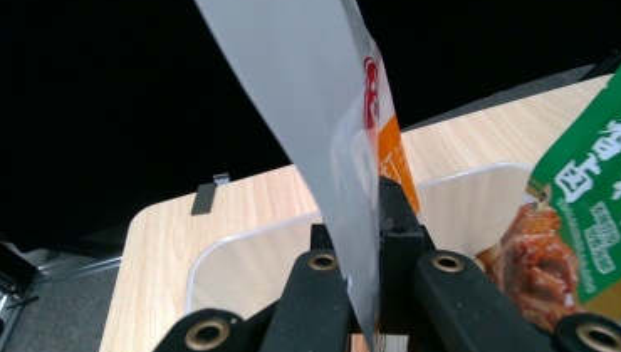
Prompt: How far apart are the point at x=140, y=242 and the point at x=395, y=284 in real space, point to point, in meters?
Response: Roughly 0.374 meters in a straight line.

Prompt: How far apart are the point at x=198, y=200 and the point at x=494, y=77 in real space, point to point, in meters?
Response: Roughly 0.917 meters in a straight line.

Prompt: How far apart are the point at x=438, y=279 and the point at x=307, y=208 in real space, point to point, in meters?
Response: Roughly 0.310 meters in a straight line.

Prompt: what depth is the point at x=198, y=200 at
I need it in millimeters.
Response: Somewhere near 415 millimeters.

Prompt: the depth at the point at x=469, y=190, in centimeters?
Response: Roughly 25.0 centimeters from the viewpoint.

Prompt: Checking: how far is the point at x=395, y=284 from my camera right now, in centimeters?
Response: Roughly 7.7 centimeters.

